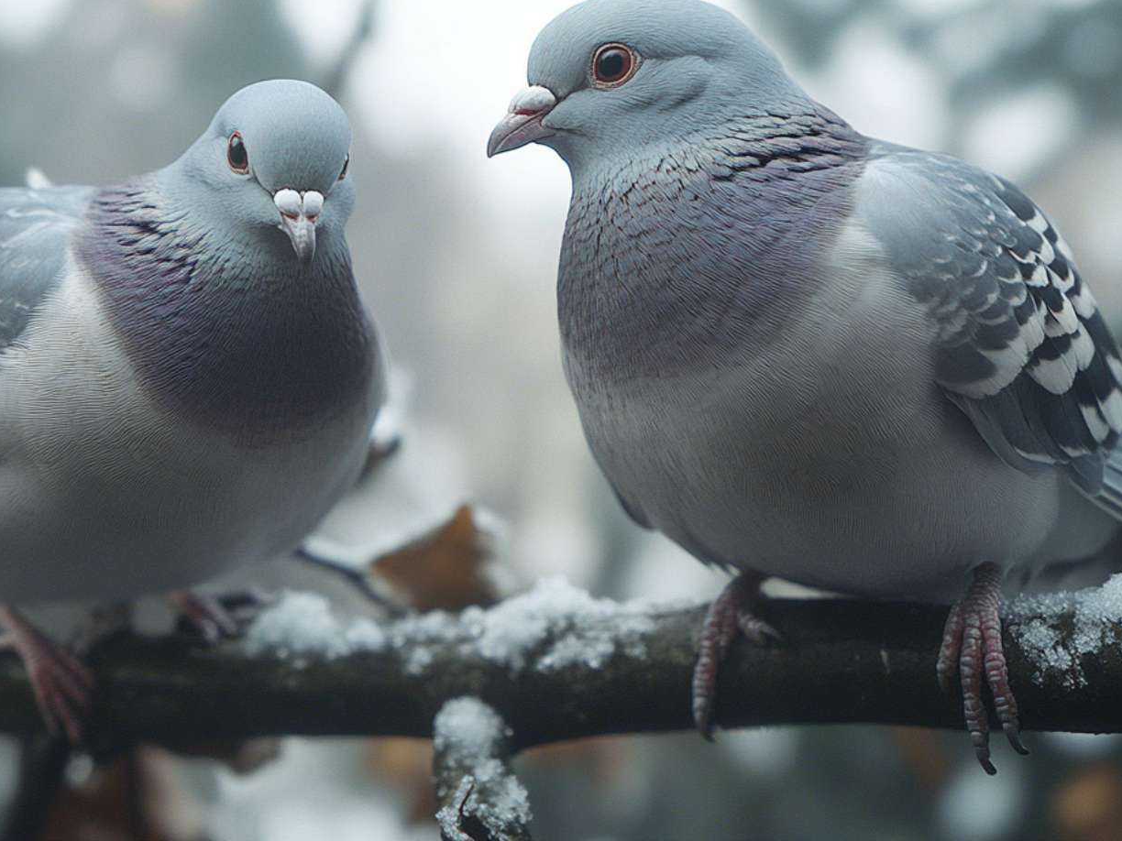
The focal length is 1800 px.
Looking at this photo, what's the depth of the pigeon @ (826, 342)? 39.2 centimetres.
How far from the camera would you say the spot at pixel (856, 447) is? 39.5 centimetres.
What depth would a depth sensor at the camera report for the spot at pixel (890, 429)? 39.5 centimetres.
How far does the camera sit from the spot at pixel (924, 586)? 42.5 centimetres.
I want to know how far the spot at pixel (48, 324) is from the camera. 44.1 centimetres.
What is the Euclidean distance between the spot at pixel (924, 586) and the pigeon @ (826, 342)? 7.3 centimetres.
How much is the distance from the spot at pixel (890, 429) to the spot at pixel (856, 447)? 0.8 centimetres.
